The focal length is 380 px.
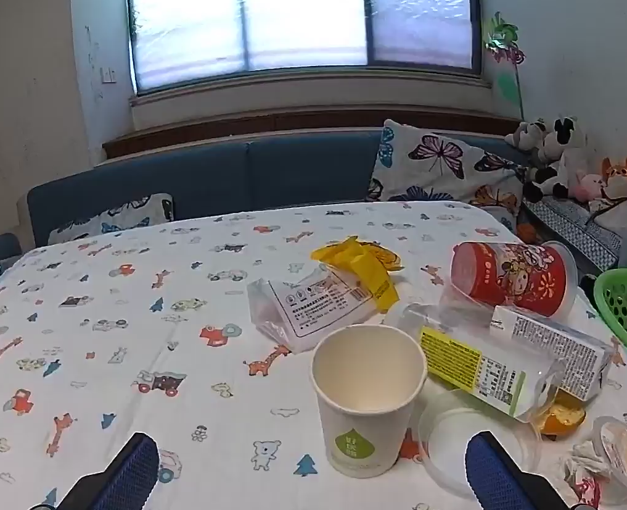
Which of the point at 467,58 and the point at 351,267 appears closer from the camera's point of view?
the point at 351,267

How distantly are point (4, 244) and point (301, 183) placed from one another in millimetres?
1327

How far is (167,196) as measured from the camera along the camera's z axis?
139.3cm

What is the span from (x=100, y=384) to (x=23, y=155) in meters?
1.74

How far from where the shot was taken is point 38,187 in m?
1.37

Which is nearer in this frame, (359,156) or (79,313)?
(79,313)

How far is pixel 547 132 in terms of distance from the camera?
1.30 meters

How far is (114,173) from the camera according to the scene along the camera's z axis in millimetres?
1374

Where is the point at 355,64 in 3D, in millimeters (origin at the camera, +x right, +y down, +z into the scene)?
(236, -1108, 1989)

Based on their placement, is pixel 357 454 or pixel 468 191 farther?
pixel 468 191

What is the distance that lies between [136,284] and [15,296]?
10.14 inches

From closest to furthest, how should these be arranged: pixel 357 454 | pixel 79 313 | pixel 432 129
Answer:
pixel 357 454, pixel 79 313, pixel 432 129

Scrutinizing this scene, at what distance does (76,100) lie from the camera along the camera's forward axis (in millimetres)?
1361

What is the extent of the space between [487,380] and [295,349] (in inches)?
6.82

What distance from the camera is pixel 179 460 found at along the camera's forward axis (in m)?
0.23

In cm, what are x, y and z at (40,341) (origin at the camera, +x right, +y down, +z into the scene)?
(-34.4, 9.1, 38.1)

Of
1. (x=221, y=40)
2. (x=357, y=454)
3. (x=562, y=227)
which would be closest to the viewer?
(x=357, y=454)

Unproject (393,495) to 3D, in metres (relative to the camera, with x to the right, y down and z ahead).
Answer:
(0.053, 0.150, 0.203)

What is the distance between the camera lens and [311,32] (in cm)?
190.3

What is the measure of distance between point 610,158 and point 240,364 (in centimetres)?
143.4

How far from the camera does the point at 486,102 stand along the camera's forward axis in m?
1.97

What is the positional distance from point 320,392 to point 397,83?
2094mm

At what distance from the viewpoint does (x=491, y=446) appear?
8.8 cm
